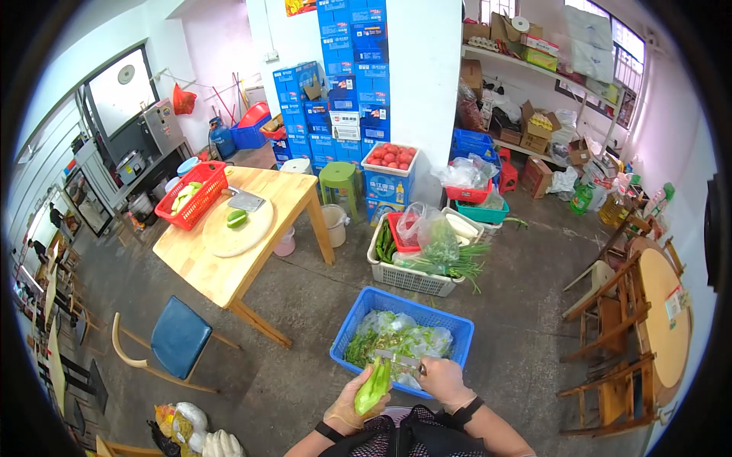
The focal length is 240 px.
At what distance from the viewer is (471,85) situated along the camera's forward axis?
1.689 meters

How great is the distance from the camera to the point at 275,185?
3.371 ft

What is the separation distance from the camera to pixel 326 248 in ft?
4.618

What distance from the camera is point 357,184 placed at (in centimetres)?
168.7

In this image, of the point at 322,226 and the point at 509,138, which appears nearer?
the point at 322,226

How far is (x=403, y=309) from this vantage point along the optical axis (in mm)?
1134

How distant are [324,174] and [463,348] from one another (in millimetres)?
1290

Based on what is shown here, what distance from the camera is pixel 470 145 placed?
1.484 metres

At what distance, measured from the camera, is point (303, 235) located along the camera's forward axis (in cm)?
164.7

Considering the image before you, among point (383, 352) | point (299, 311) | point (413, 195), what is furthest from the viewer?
point (413, 195)

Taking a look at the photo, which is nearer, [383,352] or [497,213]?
[383,352]

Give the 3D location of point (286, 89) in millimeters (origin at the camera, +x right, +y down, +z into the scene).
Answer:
(-521, -936, 1259)

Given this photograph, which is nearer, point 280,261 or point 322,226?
point 322,226

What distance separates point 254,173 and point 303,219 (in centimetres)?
65.5

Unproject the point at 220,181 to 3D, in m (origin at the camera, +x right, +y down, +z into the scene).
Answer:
(-0.701, -0.246, 0.948)

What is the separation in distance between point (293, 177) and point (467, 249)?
999mm

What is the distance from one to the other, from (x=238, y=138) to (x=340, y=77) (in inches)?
57.08

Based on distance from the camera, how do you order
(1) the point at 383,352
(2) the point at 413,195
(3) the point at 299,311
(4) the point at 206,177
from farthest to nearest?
(2) the point at 413,195
(3) the point at 299,311
(4) the point at 206,177
(1) the point at 383,352

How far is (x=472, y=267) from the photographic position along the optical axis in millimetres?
1236

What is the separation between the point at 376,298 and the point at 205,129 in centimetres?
216.5

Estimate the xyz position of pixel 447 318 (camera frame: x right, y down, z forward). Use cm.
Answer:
(39.8, 41.8, 104.4)

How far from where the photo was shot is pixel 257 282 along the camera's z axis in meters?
1.358

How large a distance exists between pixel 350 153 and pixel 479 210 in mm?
951
